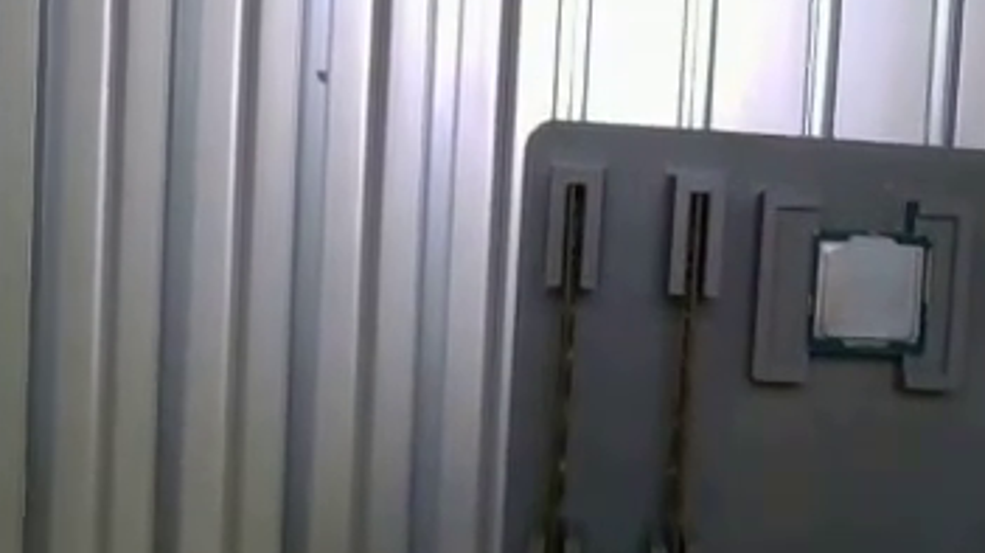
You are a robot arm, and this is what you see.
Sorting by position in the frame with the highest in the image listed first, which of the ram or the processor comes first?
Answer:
the processor
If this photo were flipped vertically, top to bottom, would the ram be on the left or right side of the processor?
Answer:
left
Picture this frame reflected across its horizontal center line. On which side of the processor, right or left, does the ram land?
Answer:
left
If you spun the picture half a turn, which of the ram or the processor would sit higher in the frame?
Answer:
the ram
